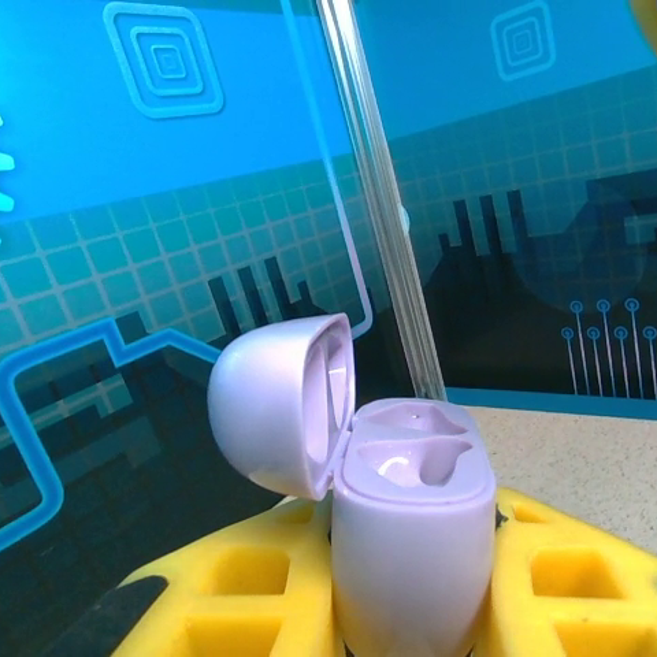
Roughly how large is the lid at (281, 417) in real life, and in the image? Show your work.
Real size ≈ 2.3 cm
Edge pixels: (281, 322), (281, 493)
Size in the image = 493 - 322 = 171 px
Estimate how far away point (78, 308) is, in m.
0.508
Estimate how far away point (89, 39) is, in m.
0.521
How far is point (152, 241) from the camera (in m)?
0.568
